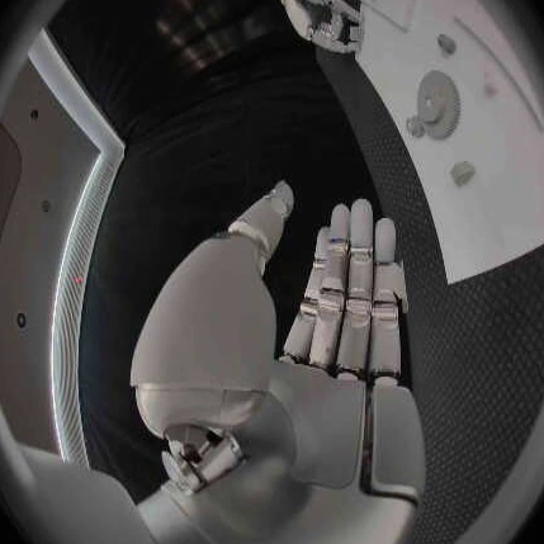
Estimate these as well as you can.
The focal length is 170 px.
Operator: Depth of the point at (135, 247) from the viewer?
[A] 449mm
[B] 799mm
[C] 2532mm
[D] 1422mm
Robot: B
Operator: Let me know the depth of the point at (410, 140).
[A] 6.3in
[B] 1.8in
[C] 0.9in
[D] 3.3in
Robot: A
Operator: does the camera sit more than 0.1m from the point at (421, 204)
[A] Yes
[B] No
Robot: A
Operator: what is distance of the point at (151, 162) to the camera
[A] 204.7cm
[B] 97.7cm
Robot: B
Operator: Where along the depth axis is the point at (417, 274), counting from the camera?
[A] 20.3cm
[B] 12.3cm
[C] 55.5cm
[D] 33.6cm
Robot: A
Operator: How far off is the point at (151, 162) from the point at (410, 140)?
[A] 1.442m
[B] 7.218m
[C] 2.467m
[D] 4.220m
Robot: A
